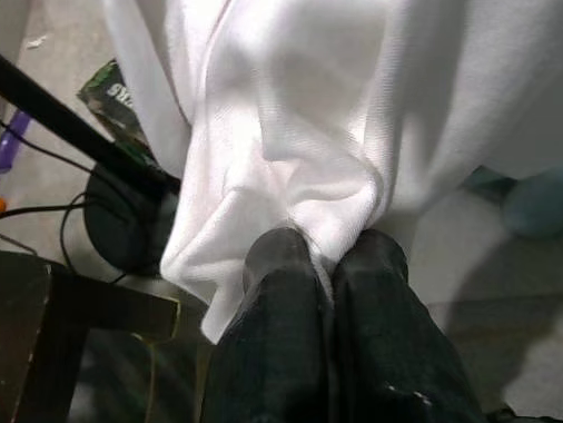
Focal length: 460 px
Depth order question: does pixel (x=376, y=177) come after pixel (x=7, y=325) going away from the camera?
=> No.
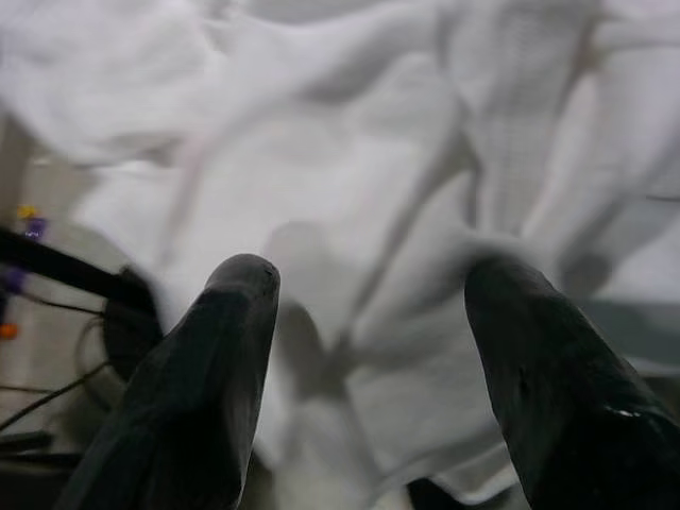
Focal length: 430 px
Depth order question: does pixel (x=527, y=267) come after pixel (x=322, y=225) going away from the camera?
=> No.
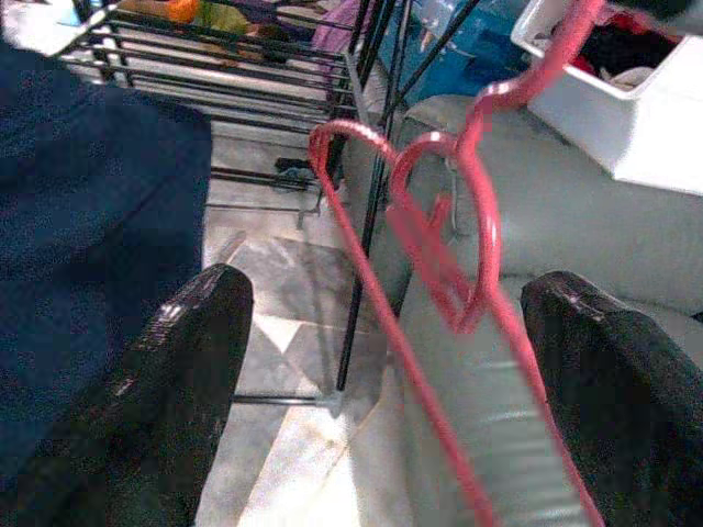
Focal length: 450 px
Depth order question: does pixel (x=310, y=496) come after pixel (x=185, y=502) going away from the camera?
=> Yes.
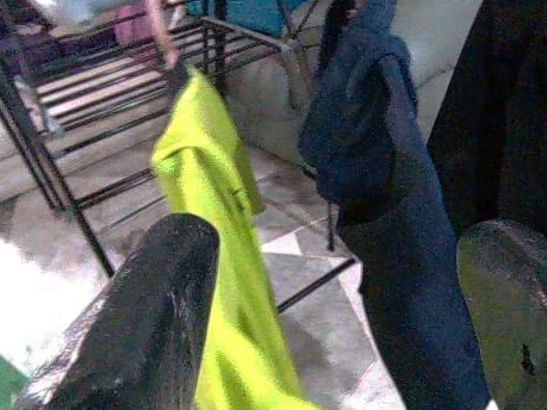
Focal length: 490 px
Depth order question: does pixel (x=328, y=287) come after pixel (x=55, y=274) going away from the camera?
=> No.
